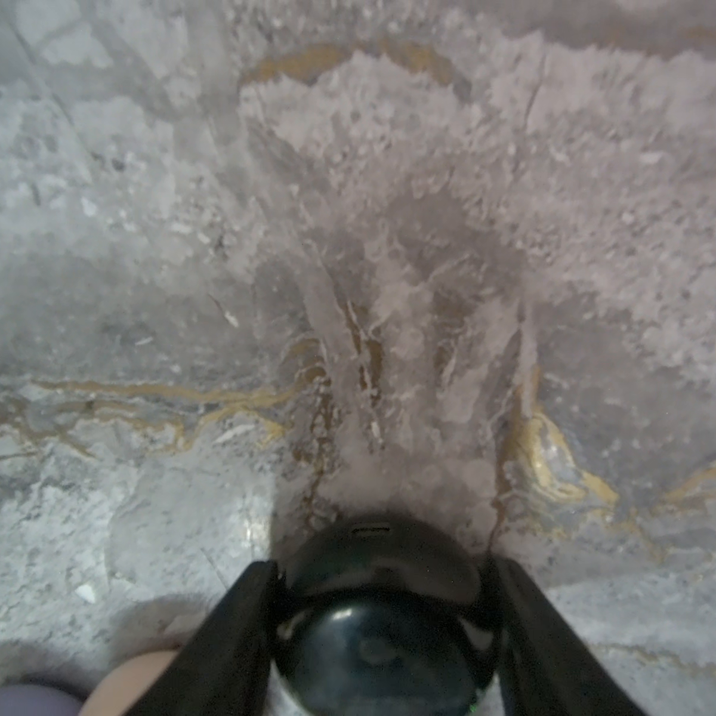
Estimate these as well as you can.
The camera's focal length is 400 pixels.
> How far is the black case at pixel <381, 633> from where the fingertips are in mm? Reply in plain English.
Estimated at 20 millimeters.
